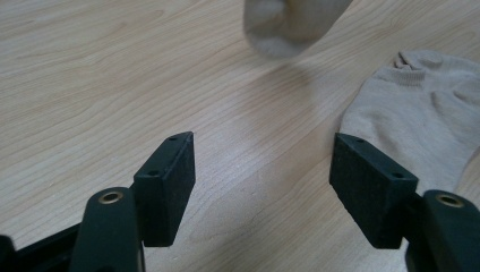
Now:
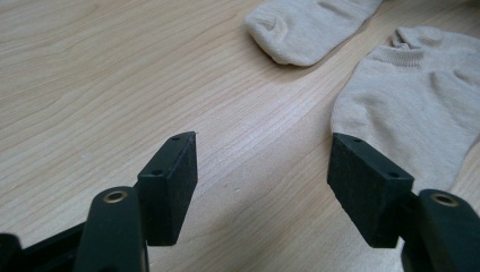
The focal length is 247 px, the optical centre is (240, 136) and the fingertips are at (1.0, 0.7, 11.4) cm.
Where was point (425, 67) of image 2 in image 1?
[425, 87]
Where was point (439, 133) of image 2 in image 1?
[439, 147]
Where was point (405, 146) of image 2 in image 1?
[408, 158]
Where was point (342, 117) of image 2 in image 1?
[350, 130]
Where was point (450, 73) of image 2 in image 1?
[449, 92]
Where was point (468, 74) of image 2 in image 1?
[465, 94]
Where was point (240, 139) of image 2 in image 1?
[256, 148]
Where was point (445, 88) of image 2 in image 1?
[445, 107]
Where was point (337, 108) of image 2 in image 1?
[346, 121]
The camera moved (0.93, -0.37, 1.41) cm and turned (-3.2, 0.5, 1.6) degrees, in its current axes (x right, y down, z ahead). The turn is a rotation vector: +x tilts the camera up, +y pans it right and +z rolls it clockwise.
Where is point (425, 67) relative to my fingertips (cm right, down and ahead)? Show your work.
Same point in image 1: (425, 87)
Lens distortion: small
Corrected for the turn = (425, 87) rotated by (3.2, -0.5, -1.6) degrees = (422, 68)
Parallax in x = 422 - 425 = -3 px, too small to triangulate
Estimated depth ~ 17.6 cm
Right of the camera ~ 13.4 cm
Down from the camera ~ -5.0 cm
From the fingertips = (right, down, depth) - fingertips = (13.4, -5.0, 17.6) - (1.0, 0.7, 11.4) = (12.4, -5.7, 6.2) cm
Between the fingers? no
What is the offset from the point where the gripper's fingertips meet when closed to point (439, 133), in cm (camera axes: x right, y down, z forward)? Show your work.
Same point in image 1: (439, 147)
Lens distortion: small
Corrected for the turn = (439, 147) rotated by (3.2, -0.5, -1.6) degrees = (435, 128)
Parallax in y = 128 - 133 = -5 px, too small to triangulate
Estimated depth ~ 14.9 cm
Right of the camera ~ 12.2 cm
Down from the camera ~ -0.2 cm
From the fingertips = (right, down, depth) - fingertips = (12.2, -0.2, 14.9) - (1.0, 0.7, 11.4) = (11.2, -0.9, 3.5) cm
Between the fingers? no
